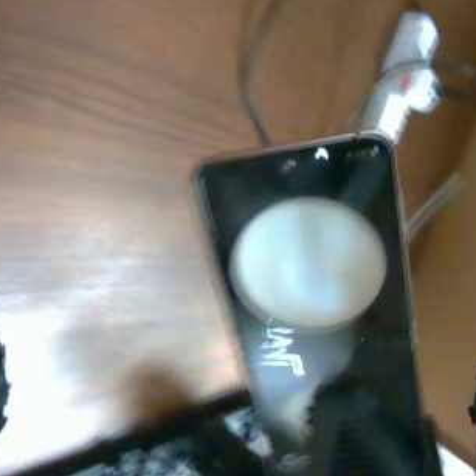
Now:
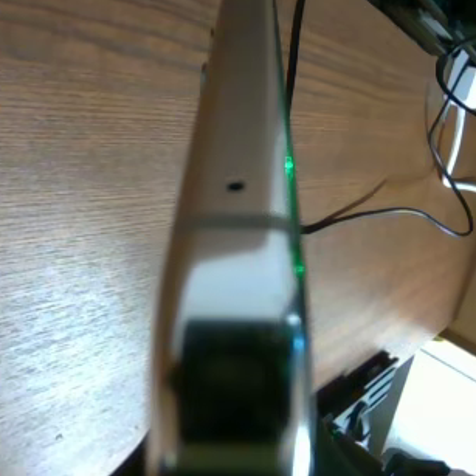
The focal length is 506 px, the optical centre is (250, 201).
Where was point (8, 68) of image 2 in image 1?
out of view
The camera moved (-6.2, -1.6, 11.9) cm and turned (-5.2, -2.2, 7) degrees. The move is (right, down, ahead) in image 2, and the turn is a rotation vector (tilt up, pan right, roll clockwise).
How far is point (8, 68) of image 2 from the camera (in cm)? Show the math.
Match in image 1: out of view, so can't triangulate
Depth by eye: about 18.4 cm
